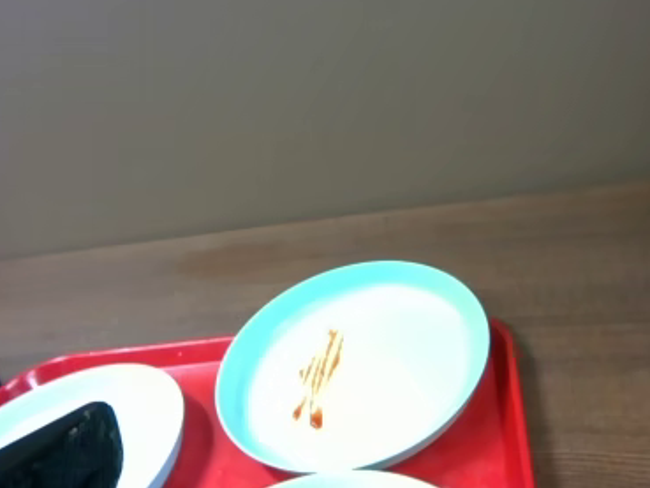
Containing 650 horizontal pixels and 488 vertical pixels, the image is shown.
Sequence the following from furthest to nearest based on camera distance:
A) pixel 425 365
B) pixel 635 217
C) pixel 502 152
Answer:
pixel 502 152, pixel 635 217, pixel 425 365

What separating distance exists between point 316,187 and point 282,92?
114 millimetres

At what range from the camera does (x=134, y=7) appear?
0.614 m

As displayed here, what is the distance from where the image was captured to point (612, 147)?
21.66 inches

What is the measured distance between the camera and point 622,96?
52.4 centimetres

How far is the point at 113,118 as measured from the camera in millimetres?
688

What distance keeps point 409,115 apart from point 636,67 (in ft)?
0.745

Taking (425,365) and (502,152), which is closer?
(425,365)

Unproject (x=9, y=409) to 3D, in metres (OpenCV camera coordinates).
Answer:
(-0.228, 0.121, 0.452)

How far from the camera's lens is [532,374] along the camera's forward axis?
35.7 cm

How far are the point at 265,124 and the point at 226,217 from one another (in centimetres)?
13.6

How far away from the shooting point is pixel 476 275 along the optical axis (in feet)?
1.567

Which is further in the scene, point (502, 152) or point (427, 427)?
point (502, 152)

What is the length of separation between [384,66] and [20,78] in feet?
1.400

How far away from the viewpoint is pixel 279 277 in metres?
0.575

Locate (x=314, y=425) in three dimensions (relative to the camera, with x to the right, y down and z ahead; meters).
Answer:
(-0.005, 0.113, 0.365)

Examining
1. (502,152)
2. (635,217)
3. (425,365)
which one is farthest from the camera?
(502,152)

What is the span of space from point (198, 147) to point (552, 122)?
39.5 cm

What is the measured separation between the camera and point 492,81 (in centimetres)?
55.2

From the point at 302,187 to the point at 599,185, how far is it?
32.8 cm

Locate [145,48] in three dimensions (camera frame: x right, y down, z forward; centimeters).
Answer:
(-19.1, -21.1, 63.3)

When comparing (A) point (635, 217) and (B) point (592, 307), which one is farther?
(A) point (635, 217)

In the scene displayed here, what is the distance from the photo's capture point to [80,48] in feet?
2.145
